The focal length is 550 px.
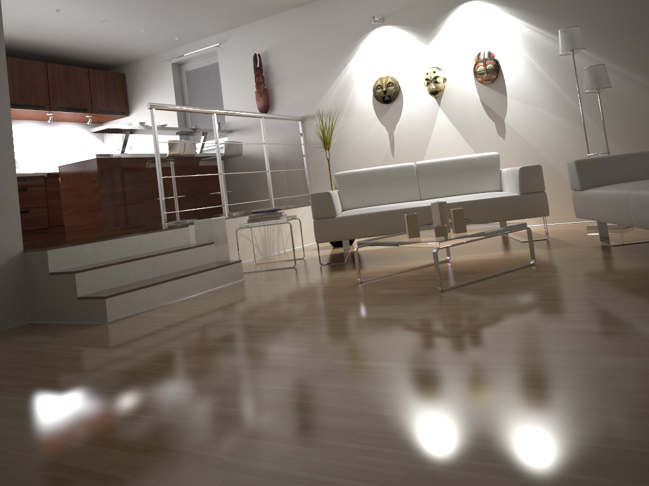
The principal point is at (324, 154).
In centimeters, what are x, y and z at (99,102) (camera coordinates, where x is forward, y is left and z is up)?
(773, 313, 73)

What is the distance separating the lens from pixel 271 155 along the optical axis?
269 inches

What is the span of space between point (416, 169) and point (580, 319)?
9.70ft

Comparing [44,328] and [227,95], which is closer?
[44,328]

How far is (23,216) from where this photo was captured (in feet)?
21.6

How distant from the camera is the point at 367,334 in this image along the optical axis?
2.19 metres

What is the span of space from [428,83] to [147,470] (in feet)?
16.0

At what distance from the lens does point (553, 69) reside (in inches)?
204

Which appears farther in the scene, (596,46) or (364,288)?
(596,46)

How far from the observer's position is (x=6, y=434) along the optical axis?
5.26ft

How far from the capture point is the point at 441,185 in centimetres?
481

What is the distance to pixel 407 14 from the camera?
5.92 metres

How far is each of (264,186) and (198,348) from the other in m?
4.62

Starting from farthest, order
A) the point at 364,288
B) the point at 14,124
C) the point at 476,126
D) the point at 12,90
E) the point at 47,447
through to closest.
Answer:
the point at 14,124 > the point at 12,90 > the point at 476,126 > the point at 364,288 > the point at 47,447

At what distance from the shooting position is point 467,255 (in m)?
3.95

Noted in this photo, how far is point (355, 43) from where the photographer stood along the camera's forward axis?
6.24 metres

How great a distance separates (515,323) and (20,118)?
7124mm

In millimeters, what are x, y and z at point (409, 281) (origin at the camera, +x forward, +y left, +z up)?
(3226, -492, -739)

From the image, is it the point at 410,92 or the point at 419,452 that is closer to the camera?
the point at 419,452

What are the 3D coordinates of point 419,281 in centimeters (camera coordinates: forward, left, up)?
(317, -54, -73)

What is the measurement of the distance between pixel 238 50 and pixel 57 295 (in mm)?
4362

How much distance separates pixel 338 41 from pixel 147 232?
329 centimetres

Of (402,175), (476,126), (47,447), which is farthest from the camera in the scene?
(476,126)
